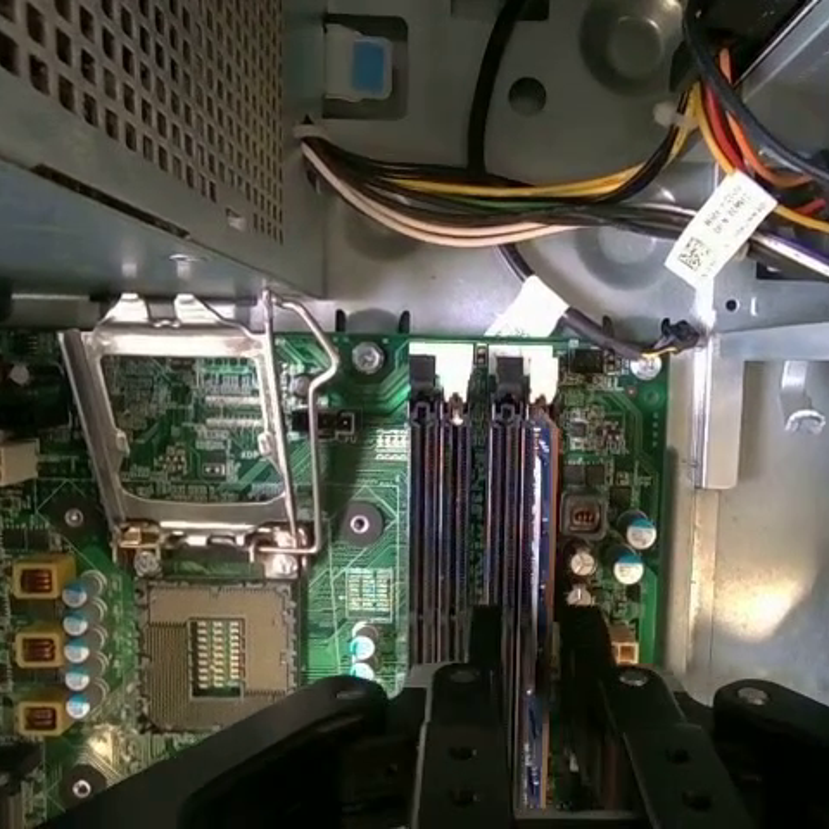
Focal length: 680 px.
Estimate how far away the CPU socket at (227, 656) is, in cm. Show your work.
Real size: about 4.0 cm
Endpoints: (144, 656), (294, 656)
Size in the image = 294 - 144 = 150 px
Distance = focal length * real size / size in the image = 680 * 4.0 / 150 = 18.1 cm
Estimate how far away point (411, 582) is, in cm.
17.6
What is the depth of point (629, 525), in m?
0.17
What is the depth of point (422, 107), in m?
0.18
